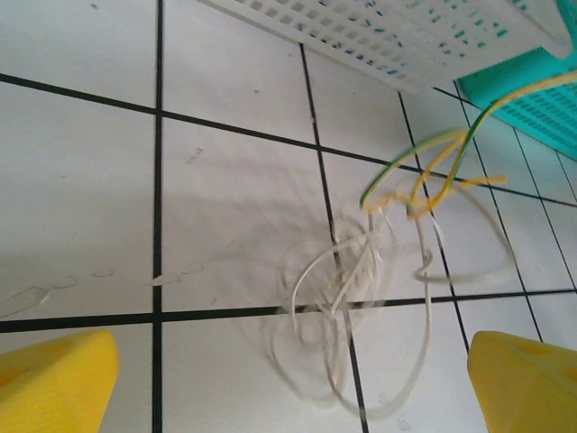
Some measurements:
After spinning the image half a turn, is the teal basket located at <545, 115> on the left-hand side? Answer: Yes
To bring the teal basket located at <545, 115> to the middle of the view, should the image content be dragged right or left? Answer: Left
